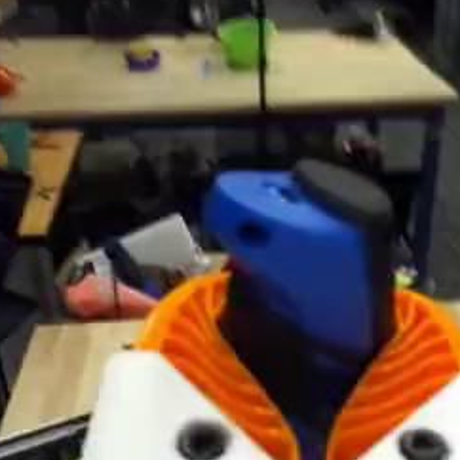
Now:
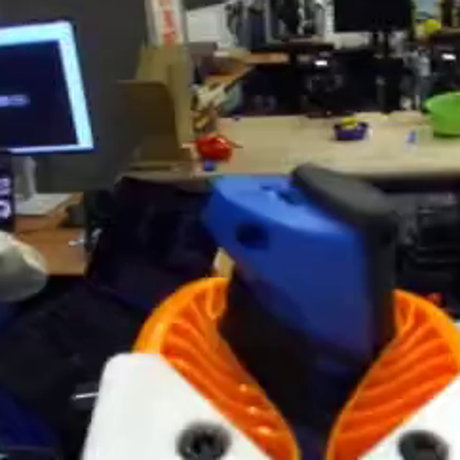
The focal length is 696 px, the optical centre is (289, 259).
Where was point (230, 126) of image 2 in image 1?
[10, 52]
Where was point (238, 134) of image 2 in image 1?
[19, 61]
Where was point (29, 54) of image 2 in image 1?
out of view
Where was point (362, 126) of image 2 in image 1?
[154, 55]
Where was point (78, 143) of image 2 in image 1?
out of view
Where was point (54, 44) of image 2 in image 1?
out of view
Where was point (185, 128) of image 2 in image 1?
out of view
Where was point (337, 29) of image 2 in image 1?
out of view
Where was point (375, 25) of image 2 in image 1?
out of view
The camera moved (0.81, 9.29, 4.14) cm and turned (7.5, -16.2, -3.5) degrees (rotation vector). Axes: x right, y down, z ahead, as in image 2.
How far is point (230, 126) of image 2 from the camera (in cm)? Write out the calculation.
Same point in image 1: (10, 52)
Lens distortion: small
With the camera's turn undone = (10, 52) rotated by (-7.5, 16.2, 3.5) degrees = (234, 149)
Disparity in y = 149 - 126 = 23 px
Pixels from centre = 149 - 259 = -110 px
Depth = (focal length * move down - pixels from centre * move ahead) / disparity = (696 * 9.29 - (-110) * 4.14) / 23 = (6465.84 - (-455.4)) / 23 = 6921.24 / 23 = 300.9 cm
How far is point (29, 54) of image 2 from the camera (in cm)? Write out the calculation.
Same point in image 1: out of view, so can't triangulate
Depth by eye: about 193.3 cm
